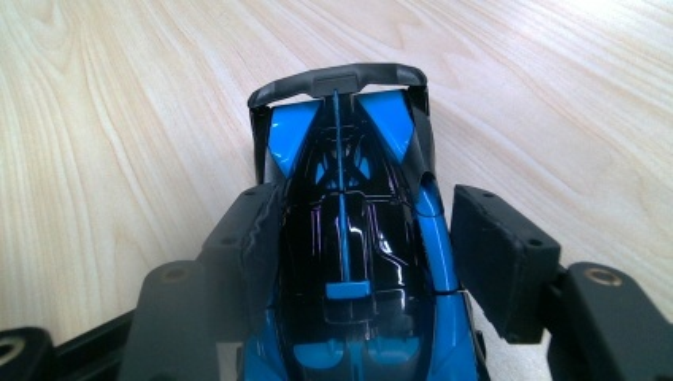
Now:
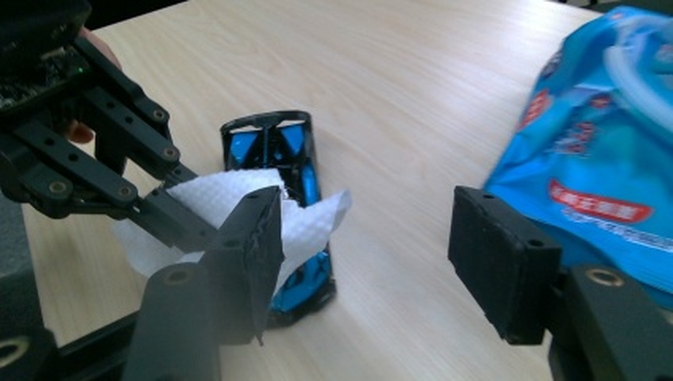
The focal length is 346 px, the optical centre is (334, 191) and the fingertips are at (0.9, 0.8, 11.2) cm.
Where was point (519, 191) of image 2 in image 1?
out of view
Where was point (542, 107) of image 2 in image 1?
out of view
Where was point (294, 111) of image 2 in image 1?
[389, 66]
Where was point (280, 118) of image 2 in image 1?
[361, 78]
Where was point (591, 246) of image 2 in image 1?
out of view
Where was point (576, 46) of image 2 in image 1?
out of view
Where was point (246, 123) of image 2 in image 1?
[297, 88]
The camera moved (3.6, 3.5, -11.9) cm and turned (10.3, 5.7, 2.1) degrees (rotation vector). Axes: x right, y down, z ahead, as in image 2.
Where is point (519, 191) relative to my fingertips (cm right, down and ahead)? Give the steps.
In image 1: out of view, so can't triangulate
Depth ≈ 18.3 cm
Right of the camera = (x - centre x) · depth / focal length = (519 - 334) · 18.3 / 346 = 9.8 cm
Down from the camera = (y - centre y) · depth / focal length = (191 - 191) · 18.3 / 346 = 0.0 cm
Offset = (right, down, depth) - fingertips = (9.8, 0.0, 18.3) - (0.9, 0.8, 11.2) = (8.9, -0.8, 7.1) cm
Between the fingers? no
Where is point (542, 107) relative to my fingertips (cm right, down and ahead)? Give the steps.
In image 1: out of view, so can't triangulate
Depth ≈ 23.8 cm
Right of the camera ≈ 14.4 cm
Down from the camera ≈ -5.9 cm
Offset = (right, down, depth) - fingertips = (14.4, -5.9, 23.8) - (0.9, 0.8, 11.2) = (13.5, -6.7, 12.6) cm
Between the fingers? no
